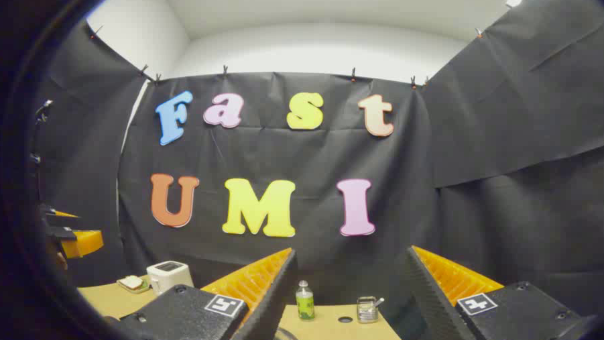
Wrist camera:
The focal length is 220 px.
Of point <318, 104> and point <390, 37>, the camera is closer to point <318, 104>.
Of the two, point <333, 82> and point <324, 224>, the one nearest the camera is point <324, 224>.
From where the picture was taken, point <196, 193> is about 1.031 m away.
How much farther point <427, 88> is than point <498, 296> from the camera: 1.044 m.
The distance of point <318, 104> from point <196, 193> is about 0.857 m.
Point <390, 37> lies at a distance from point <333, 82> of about 1.182 m.
